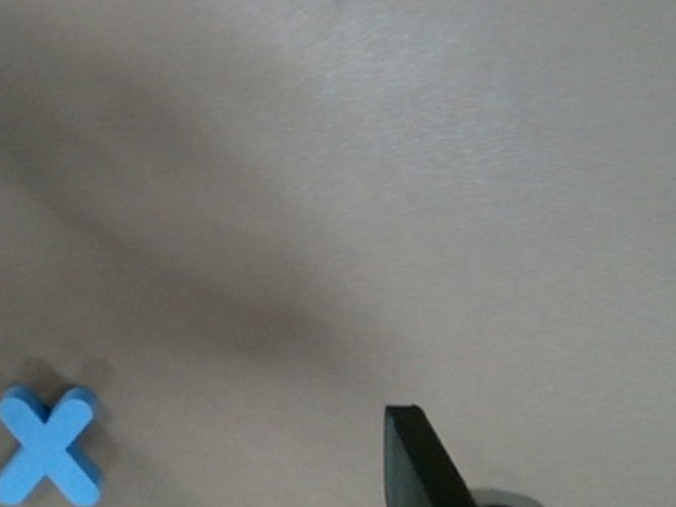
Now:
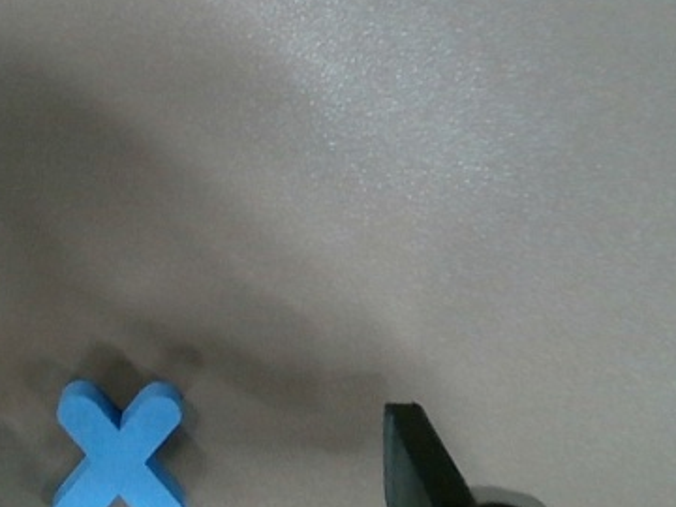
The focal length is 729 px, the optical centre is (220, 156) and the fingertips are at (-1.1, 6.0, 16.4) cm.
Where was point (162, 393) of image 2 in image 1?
[79, 396]
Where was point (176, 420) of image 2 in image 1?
[89, 418]
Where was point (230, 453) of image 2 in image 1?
[137, 442]
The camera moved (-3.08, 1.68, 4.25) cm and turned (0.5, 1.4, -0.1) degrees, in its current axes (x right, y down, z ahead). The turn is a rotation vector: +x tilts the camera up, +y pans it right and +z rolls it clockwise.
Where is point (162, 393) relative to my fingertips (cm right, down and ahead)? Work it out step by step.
Same point in image 1: (79, 396)
Lens distortion: small
Corrected for the turn = (79, 396) rotated by (-0.5, -1.4, 0.1) degrees = (60, 404)
Disparity in x = 60 − 162 = -102 px
Pixels from centre = 60 − 220 = -160 px
Depth = (focal length × move right − pixels from centre × move ahead) / disparity = (729 × (-3.08) − (-160) × 4.25) / (-102) = (-2245.32 − (-680)) / (-102) = -1565.32 / (-102) = 15.3 cm
Right of the camera = (x − centre x) × depth / focal length = (162 − 220) × 15.3 / 729 = -1.2 cm
Down from the camera = (y − centre y) × depth / focal length = (393 − 156) × 15.3 / 729 = 5.0 cm
From the fingertips = (right, down, depth) − fingertips = (-1.2, 5.0, 15.3) − (-1.1, 6.0, 16.4) = (-0.1, -1.0, -1.1) cm
Between the fingers? maybe
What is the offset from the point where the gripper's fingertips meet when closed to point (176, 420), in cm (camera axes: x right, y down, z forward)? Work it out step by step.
Same point in image 1: (89, 418)
Lens distortion: small
Corrected for the turn = (89, 418) rotated by (-0.5, -1.4, 0.1) degrees = (70, 426)
Disparity in x = 70 − 176 = -106 px
Pixels from centre = 70 − 220 = -150 px
Depth = (focal length × move right − pixels from centre × move ahead) / disparity = (729 × (-3.08) − (-150) × 4.25) / (-106) = (-2245.32 − (-637.5)) / (-106) = -1607.82 / (-106) = 15.2 cm
Right of the camera = (x − centre x) × depth / focal length = (176 − 220) × 15.2 / 729 = -0.9 cm
Down from the camera = (y − centre y) × depth / focal length = (420 − 156) × 15.2 / 729 = 5.5 cm
From the fingertips = (right, down, depth) − fingertips = (-0.9, 5.5, 15.2) − (-1.1, 6.0, 16.4) = (0.2, -0.5, -1.2) cm
Between the fingers? yes
